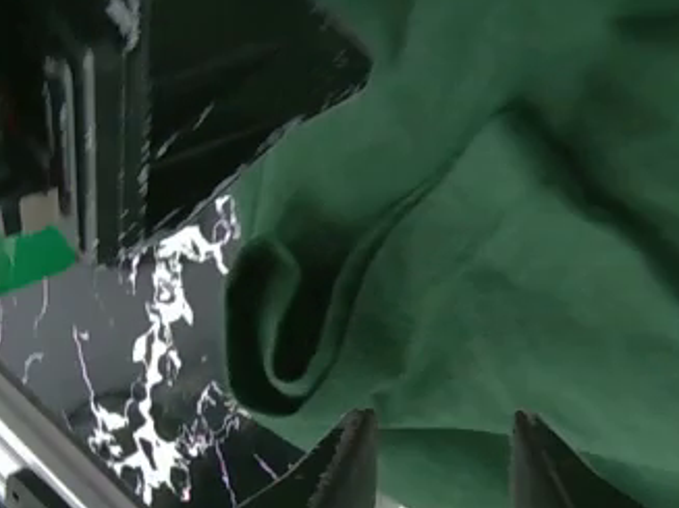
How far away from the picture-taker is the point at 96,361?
1.300ft

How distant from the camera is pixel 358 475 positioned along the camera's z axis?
0.369 ft

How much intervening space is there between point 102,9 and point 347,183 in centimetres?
13.0

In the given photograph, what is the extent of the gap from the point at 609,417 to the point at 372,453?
101 mm

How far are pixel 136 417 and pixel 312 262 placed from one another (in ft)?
0.571

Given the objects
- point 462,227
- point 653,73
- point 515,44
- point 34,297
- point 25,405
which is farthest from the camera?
point 25,405

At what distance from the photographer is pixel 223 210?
1.023ft

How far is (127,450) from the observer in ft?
1.317

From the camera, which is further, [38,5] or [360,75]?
[360,75]

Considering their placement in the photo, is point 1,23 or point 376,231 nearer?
point 1,23

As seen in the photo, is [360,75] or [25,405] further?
[25,405]

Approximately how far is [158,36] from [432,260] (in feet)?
0.383

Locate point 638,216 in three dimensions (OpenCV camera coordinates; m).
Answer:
(0.072, -0.009, 0.190)

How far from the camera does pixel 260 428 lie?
33.4 cm

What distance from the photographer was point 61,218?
15.5 cm

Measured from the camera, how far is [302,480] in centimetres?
10.6

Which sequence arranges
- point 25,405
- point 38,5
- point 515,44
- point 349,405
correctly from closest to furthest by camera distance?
point 38,5, point 515,44, point 349,405, point 25,405

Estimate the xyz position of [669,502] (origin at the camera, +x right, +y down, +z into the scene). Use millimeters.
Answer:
(88, 67, 204)

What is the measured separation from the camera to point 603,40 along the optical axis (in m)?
0.191

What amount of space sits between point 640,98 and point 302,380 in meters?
0.113

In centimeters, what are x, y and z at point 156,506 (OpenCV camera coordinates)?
(-8.8, 12.3, 40.0)

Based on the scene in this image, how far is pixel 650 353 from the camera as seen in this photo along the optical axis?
19.1cm

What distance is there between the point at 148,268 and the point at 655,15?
0.769 feet
